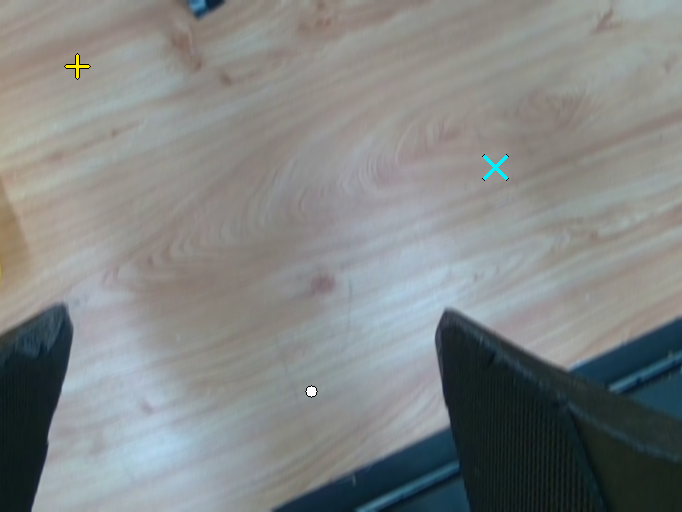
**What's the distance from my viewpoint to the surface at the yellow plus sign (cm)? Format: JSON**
{"estimate_cm": 36.1}

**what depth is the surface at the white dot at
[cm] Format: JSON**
{"estimate_cm": 39.2}

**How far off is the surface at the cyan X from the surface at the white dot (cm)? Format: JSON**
{"estimate_cm": 18.8}

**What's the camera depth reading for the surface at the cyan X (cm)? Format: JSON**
{"estimate_cm": 42.4}

